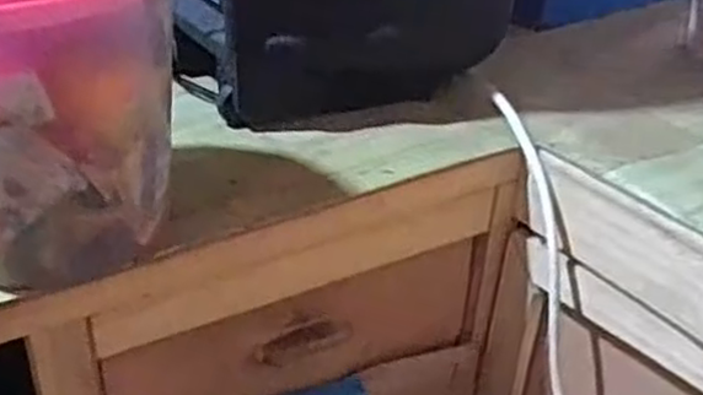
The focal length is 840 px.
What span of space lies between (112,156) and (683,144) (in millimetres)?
547

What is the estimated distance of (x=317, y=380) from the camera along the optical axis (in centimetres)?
84.9

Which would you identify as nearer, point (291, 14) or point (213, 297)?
point (213, 297)

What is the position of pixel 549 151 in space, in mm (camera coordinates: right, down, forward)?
(178, -41, 862)

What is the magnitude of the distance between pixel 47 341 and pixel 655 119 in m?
0.631

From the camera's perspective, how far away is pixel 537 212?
2.855 ft

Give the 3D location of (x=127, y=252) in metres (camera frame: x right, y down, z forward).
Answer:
(-0.181, 0.044, 0.657)

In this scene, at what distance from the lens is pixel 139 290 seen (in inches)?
26.94

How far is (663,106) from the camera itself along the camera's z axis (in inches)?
37.36

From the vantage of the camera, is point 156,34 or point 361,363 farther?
point 361,363

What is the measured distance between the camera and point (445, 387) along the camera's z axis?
96.4 cm

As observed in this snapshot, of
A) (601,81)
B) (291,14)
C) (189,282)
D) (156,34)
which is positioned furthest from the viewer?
(601,81)

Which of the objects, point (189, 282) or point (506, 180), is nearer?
point (189, 282)

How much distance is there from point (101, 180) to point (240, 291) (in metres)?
0.188

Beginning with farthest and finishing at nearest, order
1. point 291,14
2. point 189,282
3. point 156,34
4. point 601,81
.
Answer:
point 601,81, point 291,14, point 189,282, point 156,34

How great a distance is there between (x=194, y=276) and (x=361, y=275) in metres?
0.184

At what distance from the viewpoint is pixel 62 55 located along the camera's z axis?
0.554m

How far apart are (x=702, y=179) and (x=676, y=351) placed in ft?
0.497

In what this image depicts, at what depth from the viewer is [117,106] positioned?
60.9 centimetres

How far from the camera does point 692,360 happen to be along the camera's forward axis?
30.69 inches

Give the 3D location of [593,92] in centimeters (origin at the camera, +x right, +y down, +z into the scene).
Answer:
(23.7, -10.6, 95.7)

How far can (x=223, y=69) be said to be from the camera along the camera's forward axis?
0.878 meters

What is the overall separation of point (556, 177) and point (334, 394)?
29.7 centimetres
